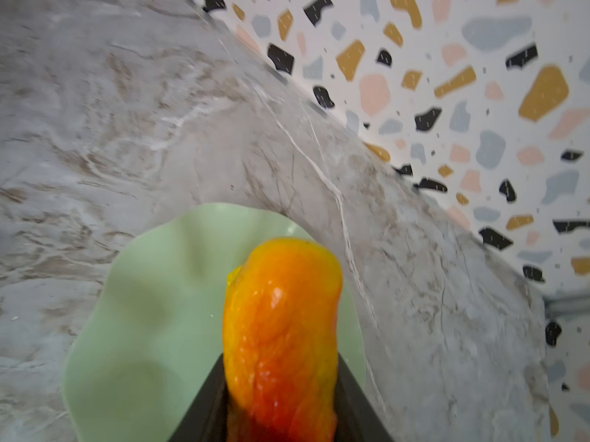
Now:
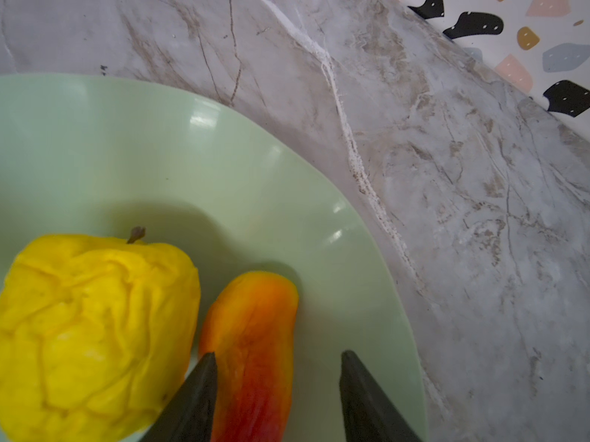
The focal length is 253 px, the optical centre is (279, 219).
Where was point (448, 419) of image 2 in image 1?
[388, 420]
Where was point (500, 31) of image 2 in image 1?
[445, 191]
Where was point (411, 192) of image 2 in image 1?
[380, 277]
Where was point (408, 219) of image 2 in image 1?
[376, 292]
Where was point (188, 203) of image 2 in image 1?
hidden
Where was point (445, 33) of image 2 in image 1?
[413, 185]
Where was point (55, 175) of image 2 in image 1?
[226, 237]
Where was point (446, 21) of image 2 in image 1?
[414, 180]
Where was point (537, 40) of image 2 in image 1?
[467, 201]
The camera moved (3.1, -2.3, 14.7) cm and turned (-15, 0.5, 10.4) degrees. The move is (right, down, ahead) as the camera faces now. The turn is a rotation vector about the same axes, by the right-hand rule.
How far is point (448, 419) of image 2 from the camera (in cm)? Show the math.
Match in image 1: (388, 420)
Lens distortion: small, but non-square pixels can throw off triangulation
Depth ≈ 16.8 cm
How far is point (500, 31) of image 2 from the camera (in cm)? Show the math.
Match in image 1: (445, 191)
Lens distortion: small, but non-square pixels can throw off triangulation
Depth ≈ 27.6 cm
